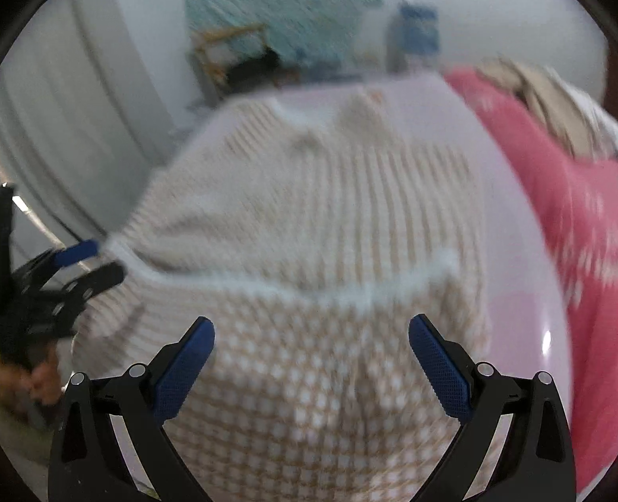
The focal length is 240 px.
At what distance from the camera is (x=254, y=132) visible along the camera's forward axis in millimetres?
329

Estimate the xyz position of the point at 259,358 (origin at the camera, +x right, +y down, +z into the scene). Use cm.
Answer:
(-3.4, 7.2, 15.3)

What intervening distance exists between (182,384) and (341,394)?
0.309ft

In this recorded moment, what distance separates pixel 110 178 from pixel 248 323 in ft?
4.787

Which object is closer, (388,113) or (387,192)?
(387,192)

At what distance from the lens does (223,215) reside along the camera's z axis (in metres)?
0.231

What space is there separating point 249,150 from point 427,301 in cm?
27.9

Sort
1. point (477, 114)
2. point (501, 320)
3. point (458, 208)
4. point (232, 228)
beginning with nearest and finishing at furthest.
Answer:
point (501, 320)
point (458, 208)
point (232, 228)
point (477, 114)

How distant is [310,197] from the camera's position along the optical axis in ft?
0.758

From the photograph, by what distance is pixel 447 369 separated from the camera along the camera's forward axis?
2.76 inches

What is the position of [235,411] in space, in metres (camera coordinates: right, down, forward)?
(-0.048, 0.104, 0.130)

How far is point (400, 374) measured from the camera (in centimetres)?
13.3

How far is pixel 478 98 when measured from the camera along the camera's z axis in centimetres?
29.9

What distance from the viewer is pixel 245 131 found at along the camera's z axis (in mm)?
334

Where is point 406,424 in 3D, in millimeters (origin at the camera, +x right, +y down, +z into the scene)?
(58, 102, 111)

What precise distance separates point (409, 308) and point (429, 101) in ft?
1.238

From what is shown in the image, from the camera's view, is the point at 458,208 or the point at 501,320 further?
the point at 458,208

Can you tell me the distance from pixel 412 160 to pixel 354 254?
0.399ft

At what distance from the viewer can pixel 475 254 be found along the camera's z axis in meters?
0.152

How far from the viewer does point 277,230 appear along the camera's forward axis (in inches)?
8.44

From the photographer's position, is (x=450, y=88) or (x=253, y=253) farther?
(x=450, y=88)

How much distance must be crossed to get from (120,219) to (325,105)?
52.63 inches

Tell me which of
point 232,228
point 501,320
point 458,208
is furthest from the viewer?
point 232,228
